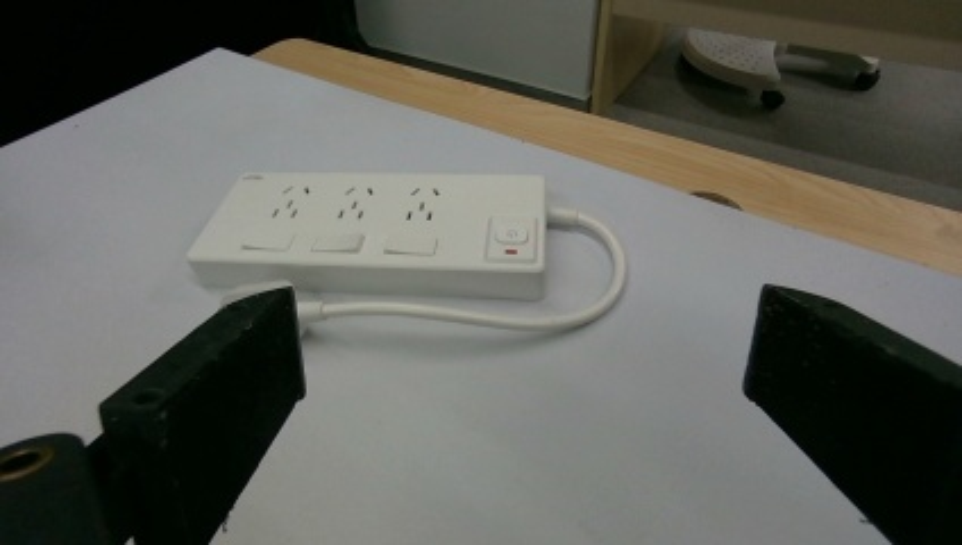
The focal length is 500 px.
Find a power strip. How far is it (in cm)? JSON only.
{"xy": [352, 232], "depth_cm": 29.6}
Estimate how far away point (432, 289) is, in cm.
28.5
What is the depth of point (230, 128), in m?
0.44
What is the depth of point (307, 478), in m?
0.22
